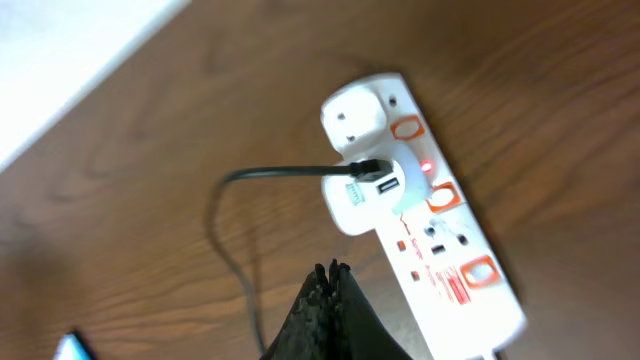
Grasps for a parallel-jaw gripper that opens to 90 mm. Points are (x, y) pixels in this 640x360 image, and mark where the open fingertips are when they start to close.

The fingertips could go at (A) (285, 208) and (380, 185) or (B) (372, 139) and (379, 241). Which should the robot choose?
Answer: B

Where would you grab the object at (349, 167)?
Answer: [[302, 155], [305, 189]]

